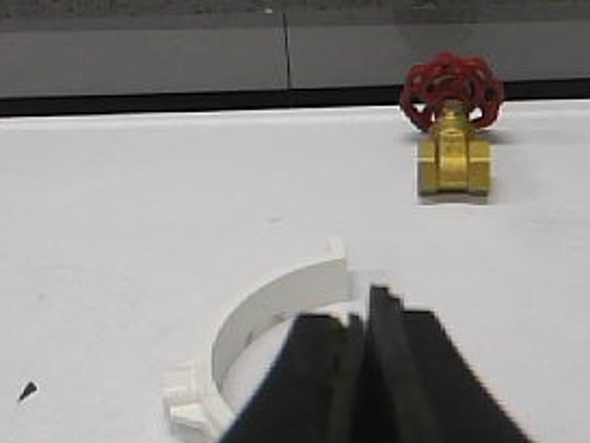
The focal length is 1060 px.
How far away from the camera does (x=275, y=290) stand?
0.420 meters

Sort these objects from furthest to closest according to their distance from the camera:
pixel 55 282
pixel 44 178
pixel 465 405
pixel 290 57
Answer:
1. pixel 290 57
2. pixel 44 178
3. pixel 55 282
4. pixel 465 405

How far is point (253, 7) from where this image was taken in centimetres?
55.6

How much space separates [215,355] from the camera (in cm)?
39.2

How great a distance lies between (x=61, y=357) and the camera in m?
0.417

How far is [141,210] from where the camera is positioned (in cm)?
50.6

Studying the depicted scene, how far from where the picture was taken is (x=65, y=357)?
417mm

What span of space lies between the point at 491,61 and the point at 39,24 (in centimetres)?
24.5

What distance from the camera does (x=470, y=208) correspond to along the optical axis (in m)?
0.486

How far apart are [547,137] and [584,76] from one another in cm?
5.9

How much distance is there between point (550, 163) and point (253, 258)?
0.158 m

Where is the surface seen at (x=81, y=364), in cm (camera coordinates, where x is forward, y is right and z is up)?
(41.3, -8.0, -5.3)

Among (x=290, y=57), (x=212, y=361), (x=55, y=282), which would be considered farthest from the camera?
(x=290, y=57)

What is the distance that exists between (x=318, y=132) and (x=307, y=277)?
0.153 meters

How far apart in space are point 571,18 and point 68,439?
1.107ft

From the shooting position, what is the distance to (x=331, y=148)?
1.784 ft

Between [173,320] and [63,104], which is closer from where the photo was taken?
[173,320]

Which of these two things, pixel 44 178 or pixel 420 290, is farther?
pixel 44 178

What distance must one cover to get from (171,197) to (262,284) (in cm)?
11.5

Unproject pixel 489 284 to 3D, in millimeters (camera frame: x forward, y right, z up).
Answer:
(436, 80, -26)

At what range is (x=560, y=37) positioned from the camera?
22.01 inches

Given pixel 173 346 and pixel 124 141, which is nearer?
pixel 173 346

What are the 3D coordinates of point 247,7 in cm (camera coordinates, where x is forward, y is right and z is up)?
(55.6, -2.5, 11.3)
